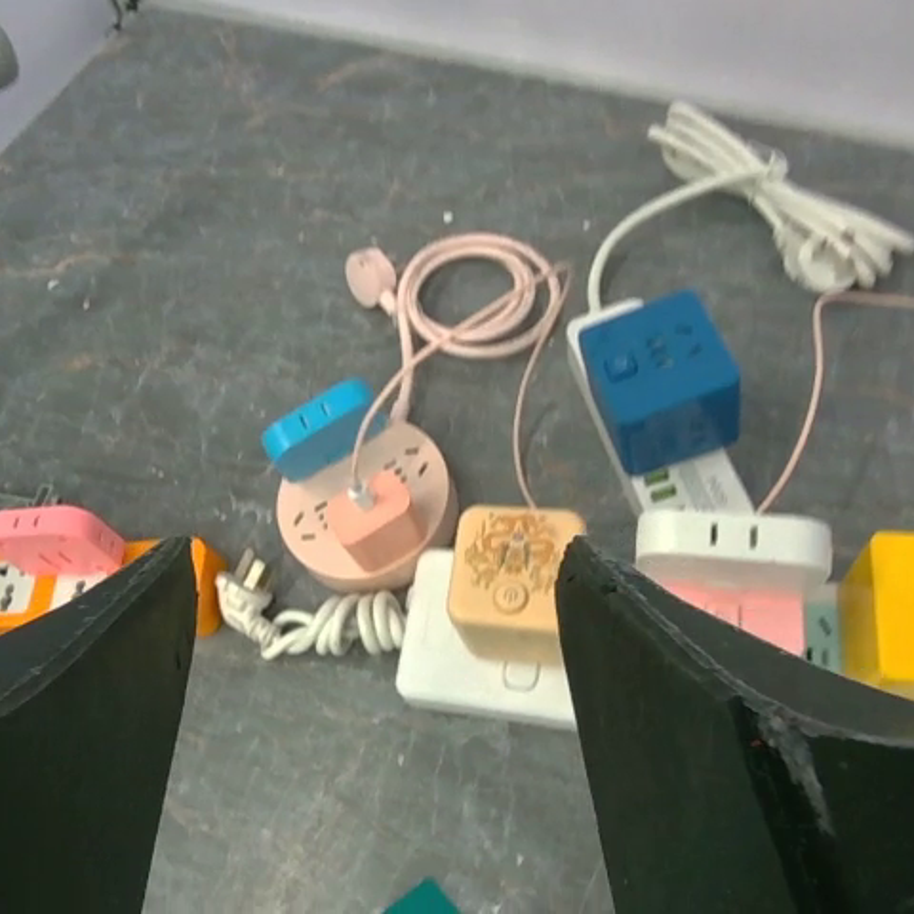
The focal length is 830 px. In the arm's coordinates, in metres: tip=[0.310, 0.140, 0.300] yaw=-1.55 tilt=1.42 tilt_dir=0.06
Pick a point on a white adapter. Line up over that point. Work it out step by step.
White adapter: at (699, 547)
Going straight down, the gripper lands at: (532, 794)
Error right in the image ≈ 0.076 m
Error up in the image ≈ 0.055 m
Image right, in the arm's axes = (cos(yaw), sin(yaw)) = (cos(-1.55), sin(-1.55)) = (0.021, -1.000)
Image up, in the arm's axes = (-sin(yaw), cos(yaw)) = (1.000, 0.021)
Move = error right × image right + error up × image up = 0.076 × (0.021, -1.000) + 0.055 × (1.000, 0.021) = (0.057, -0.075) m
Target = tip + move = (0.310, 0.140) + (0.057, -0.075) = (0.367, 0.065) m
Distance to move = √(0.057² + (-0.075)²) = 0.094 m
Lined up before the move (within 0.02 m)? 0.094 ≥ 0.02, so no
